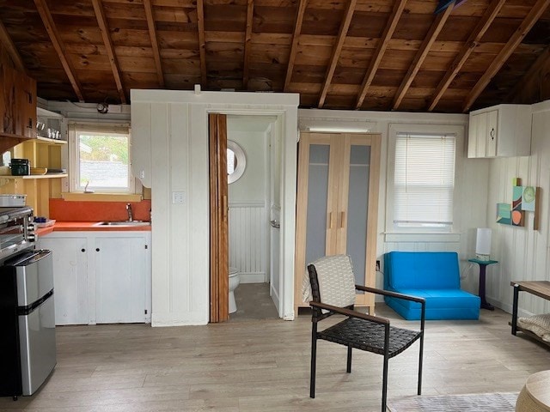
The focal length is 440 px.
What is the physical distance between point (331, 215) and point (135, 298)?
2.09 meters

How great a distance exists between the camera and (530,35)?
14.0ft

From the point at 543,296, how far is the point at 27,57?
5082 millimetres

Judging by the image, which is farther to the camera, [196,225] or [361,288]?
[196,225]

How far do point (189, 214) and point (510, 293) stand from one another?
3536 millimetres

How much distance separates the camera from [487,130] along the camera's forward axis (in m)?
4.61

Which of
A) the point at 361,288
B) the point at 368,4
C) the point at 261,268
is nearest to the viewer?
the point at 361,288

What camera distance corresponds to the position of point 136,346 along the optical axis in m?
3.74

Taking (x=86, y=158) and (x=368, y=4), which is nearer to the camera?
(x=368, y=4)

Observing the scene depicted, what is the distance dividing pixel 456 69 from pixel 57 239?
13.6ft

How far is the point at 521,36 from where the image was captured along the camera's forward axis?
399cm

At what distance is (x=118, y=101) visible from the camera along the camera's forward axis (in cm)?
471

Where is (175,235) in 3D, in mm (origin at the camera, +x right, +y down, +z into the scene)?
(-949, 284, 4207)

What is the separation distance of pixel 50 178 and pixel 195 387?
2.81 m

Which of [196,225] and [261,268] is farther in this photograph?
[261,268]

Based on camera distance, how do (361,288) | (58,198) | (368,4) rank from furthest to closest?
(58,198), (368,4), (361,288)

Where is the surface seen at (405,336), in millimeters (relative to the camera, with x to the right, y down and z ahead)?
(857, 857, 2896)

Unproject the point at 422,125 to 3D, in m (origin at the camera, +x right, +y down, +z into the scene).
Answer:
(1.69, -0.92, 5.06)

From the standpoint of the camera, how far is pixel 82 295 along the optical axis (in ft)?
13.6

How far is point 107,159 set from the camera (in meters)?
4.70

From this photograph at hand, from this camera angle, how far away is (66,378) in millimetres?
3146

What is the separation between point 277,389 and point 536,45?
4041 millimetres

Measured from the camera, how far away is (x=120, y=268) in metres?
4.18
